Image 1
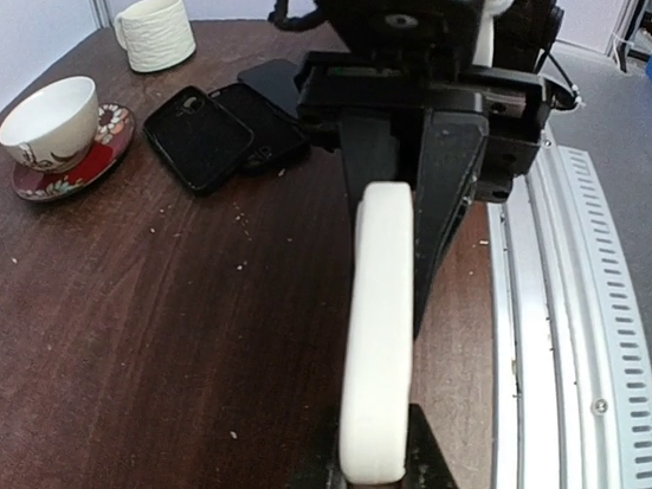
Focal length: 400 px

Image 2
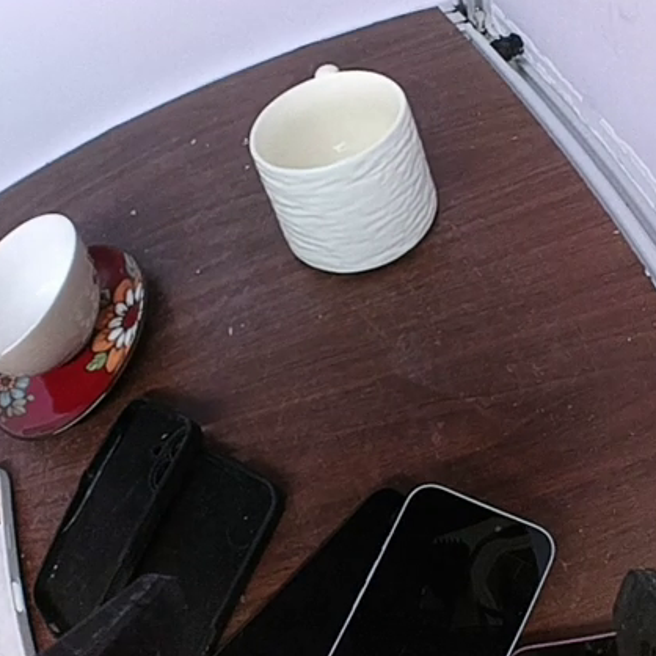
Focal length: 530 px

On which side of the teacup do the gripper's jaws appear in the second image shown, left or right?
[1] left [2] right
[2] right
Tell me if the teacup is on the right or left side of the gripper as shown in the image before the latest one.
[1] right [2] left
[2] left
